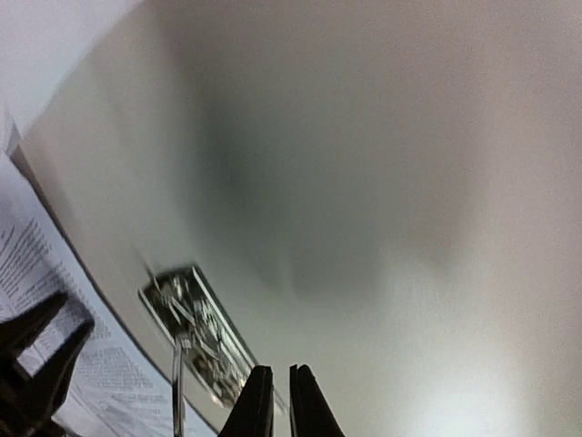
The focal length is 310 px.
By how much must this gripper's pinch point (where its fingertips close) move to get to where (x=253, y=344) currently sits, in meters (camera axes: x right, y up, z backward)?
(-0.013, -0.004, -0.040)

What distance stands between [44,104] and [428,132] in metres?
0.173

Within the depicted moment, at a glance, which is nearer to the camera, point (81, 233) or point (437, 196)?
point (437, 196)

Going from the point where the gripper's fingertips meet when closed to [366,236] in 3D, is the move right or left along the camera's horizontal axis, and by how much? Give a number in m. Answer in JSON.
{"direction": "right", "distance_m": 0.027}

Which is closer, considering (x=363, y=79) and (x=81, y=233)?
(x=363, y=79)

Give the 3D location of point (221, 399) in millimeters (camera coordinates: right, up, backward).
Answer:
(-37, -105, -160)

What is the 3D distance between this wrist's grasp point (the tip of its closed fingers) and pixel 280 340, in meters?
0.035

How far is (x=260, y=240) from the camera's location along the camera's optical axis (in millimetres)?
112

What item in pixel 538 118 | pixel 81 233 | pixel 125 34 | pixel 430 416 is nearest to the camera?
pixel 538 118

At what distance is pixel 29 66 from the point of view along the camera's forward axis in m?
0.115

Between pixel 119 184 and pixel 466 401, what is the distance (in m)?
0.188

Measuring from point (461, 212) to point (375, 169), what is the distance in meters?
0.031

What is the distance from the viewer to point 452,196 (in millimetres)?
86

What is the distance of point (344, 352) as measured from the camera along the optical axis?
121 mm

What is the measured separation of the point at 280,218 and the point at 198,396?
13.5 cm

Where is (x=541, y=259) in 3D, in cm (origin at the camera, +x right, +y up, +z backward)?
(9.0, -1.4, -8.3)

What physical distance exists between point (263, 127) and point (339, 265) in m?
0.053

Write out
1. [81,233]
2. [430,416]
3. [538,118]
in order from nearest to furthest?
[538,118] → [430,416] → [81,233]

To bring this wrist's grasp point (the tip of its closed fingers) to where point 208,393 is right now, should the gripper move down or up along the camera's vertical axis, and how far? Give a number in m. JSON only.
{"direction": "down", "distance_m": 0.051}

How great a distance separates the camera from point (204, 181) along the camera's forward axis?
0.109m

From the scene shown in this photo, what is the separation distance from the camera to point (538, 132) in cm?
7.0

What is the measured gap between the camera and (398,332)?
11.0 cm

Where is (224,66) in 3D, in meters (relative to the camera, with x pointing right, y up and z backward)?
(-0.019, 0.049, -0.091)

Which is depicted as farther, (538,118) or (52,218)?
(52,218)

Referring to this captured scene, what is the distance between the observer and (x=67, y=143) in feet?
0.405

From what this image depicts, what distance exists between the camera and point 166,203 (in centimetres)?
11.8

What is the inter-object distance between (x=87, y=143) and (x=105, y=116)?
0.018 meters
